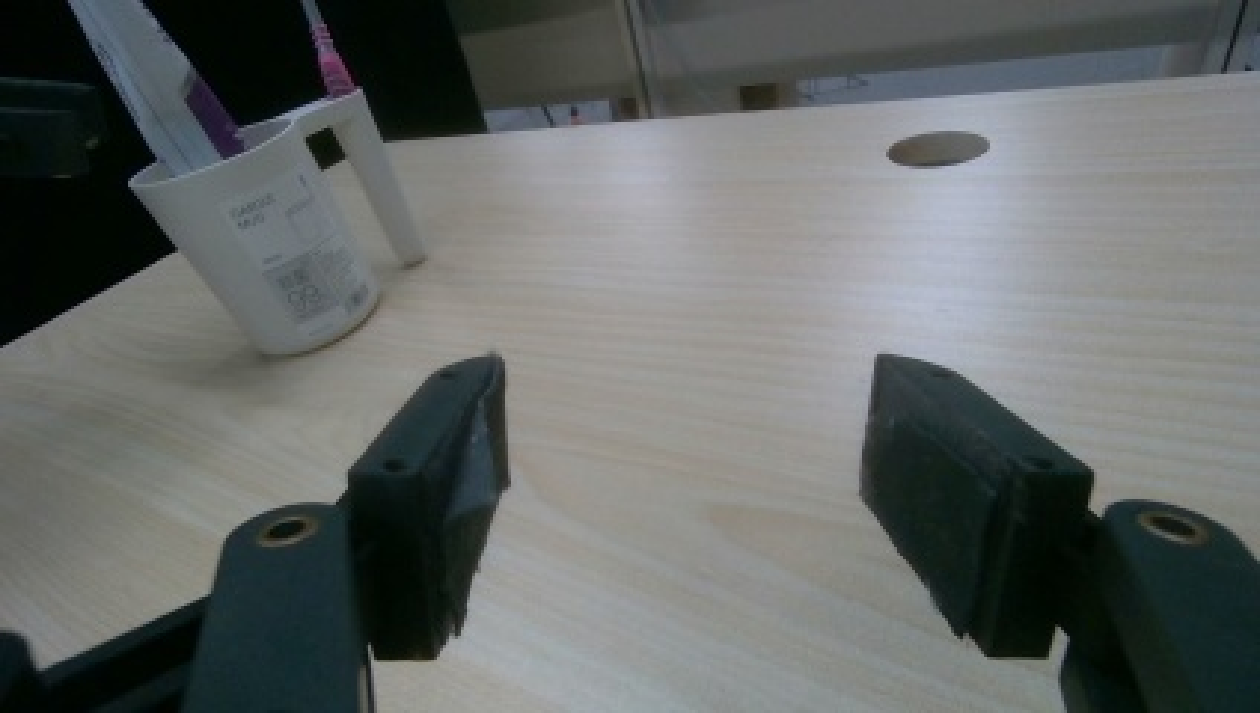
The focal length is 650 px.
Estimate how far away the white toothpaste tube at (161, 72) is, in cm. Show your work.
Real size ~ 3.2 cm
Edge pixels: (121, 99), (186, 56)
Size in pixels = sqrt((186 - 121)**2 + (99 - 56)**2) = 78 px
Depth = focal length * real size / size in pixels = 650 * 3.2 / 78 = 26.7 cm
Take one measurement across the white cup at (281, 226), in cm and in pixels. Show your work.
Real size ~ 11.8 cm
Edge pixels: (241, 129), (329, 340)
Size in pixels = sqrt((329 - 241)**2 + (340 - 129)**2) = 229 px
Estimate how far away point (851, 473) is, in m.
0.183
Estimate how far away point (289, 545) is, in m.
0.062
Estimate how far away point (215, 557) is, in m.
0.221
